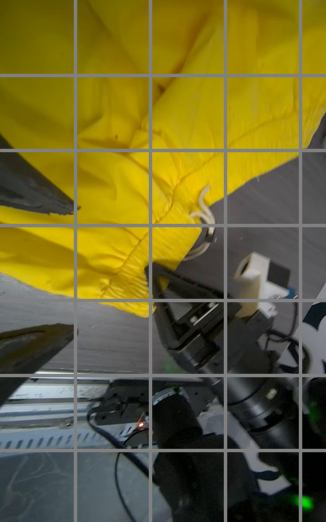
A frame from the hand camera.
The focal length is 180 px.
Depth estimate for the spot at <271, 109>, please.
Around 0.191 meters.
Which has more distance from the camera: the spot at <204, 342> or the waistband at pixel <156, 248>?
The waistband at pixel <156, 248>, I'd say.
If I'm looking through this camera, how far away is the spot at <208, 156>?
About 0.190 meters from the camera.
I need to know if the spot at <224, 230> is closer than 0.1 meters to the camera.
no
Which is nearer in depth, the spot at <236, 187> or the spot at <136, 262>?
The spot at <136, 262>, it seems.
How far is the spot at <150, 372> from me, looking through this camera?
Looks like 0.285 meters.
